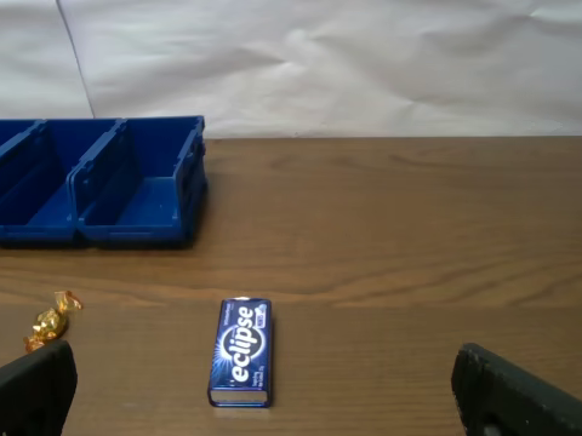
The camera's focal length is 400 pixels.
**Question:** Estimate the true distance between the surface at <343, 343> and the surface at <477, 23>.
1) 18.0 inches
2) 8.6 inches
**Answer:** 1)

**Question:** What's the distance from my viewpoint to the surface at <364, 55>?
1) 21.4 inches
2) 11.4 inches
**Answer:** 1)

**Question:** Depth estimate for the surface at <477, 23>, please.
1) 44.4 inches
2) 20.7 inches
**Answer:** 2)

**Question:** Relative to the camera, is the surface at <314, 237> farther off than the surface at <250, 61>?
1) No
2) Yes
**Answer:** 1)

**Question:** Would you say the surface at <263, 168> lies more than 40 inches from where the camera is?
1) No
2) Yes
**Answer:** 1)

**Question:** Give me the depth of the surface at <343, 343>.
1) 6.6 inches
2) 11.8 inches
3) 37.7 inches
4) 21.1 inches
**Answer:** 2)

